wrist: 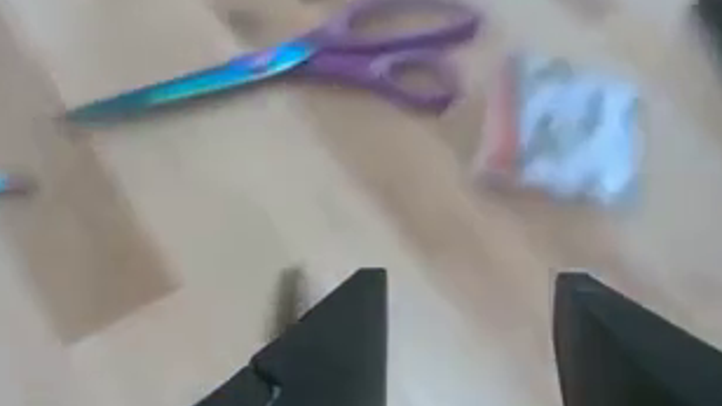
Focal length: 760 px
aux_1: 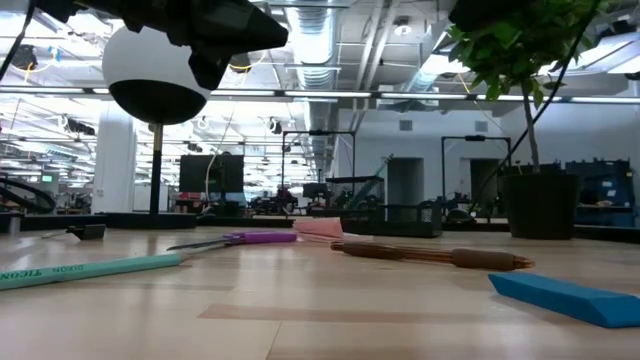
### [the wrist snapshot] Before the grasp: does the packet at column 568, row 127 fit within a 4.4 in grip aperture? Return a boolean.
true

